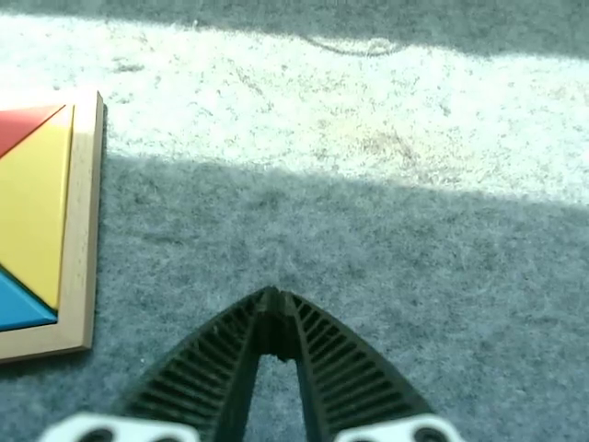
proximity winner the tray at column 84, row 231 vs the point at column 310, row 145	tray at column 84, row 231
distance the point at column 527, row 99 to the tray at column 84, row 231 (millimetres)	219
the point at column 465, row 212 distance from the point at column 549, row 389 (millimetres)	76
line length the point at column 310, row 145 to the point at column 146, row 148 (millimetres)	76
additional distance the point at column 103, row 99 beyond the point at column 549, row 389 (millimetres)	49
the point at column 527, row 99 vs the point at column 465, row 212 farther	point at column 527, row 99
